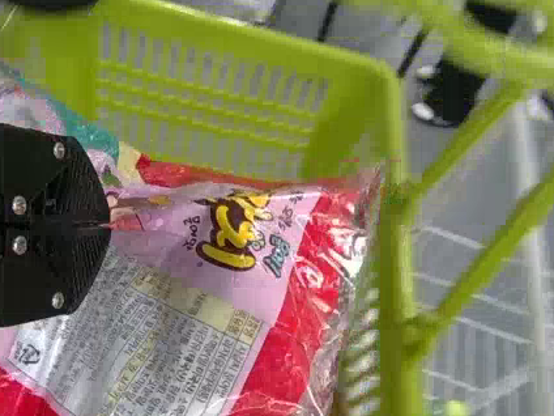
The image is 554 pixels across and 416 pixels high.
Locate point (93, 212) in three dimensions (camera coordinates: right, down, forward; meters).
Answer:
(-0.055, 0.001, 0.155)

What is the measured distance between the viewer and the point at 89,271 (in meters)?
0.154

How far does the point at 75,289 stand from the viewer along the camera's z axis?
0.148 m

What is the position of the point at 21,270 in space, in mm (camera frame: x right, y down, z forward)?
(-63, 16, 128)

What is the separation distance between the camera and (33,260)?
132mm

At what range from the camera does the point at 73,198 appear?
0.483 ft

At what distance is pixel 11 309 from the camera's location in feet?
0.407

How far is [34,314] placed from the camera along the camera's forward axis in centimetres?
13.2

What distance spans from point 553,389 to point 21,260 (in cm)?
23.3

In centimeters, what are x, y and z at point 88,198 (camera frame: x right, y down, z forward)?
(-5.6, -0.3, 15.3)

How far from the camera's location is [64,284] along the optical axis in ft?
0.471

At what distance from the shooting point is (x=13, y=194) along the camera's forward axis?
12.5cm

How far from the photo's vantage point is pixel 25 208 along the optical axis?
0.128 meters
